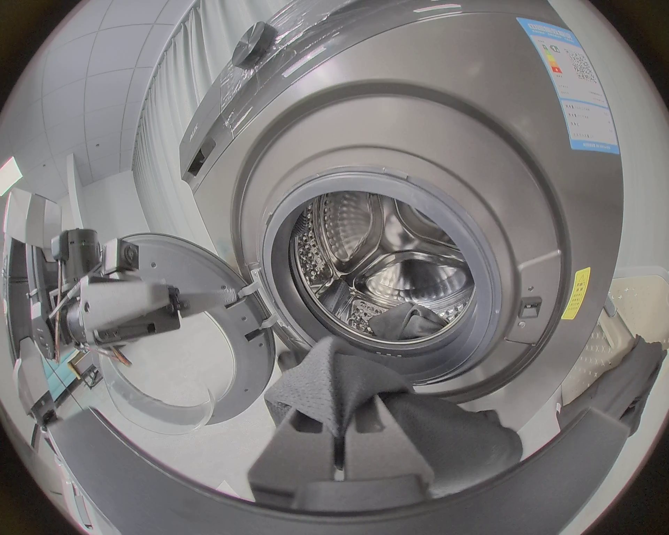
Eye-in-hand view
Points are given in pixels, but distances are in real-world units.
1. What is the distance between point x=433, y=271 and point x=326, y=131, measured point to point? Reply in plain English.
The vector from point x=433, y=271 to point x=326, y=131 has a length of 17.4 in.
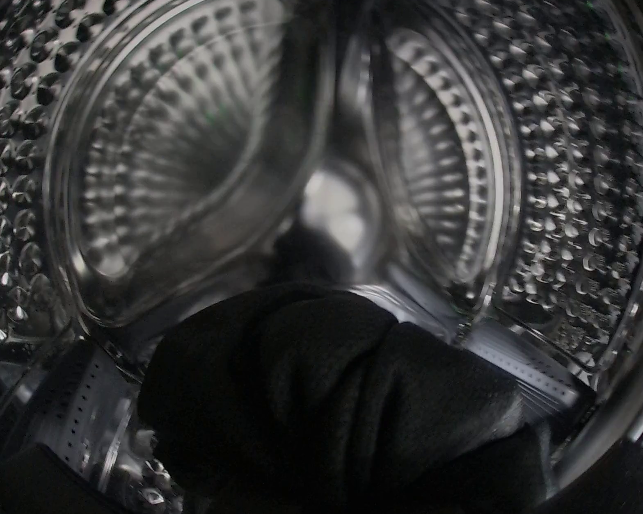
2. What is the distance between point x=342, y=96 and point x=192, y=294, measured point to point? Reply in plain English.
The vector from point x=342, y=96 to point x=192, y=294 has a length of 7.2 in.
